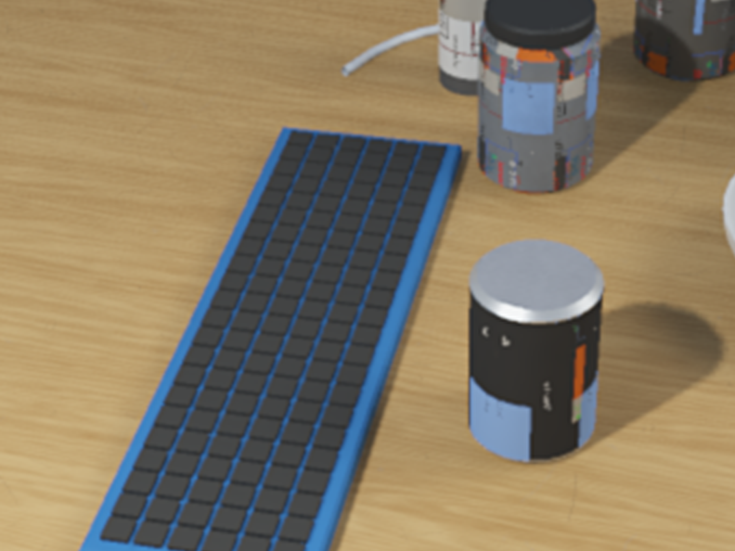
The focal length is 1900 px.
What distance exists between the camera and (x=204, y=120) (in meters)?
1.39

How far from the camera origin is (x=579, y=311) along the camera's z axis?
1.02 meters

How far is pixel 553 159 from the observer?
128.0 centimetres

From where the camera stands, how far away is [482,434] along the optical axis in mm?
1086

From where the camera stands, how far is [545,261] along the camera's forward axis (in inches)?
41.54

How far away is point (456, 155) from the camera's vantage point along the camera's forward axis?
132.0 centimetres

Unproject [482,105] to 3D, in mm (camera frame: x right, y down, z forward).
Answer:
(78, -115, 1285)

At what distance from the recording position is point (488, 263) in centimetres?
105.5

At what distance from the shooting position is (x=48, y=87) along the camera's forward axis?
1.43m

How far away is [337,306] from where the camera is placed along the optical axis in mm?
1179

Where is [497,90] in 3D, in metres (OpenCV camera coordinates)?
(0.086, -0.123, 1.261)
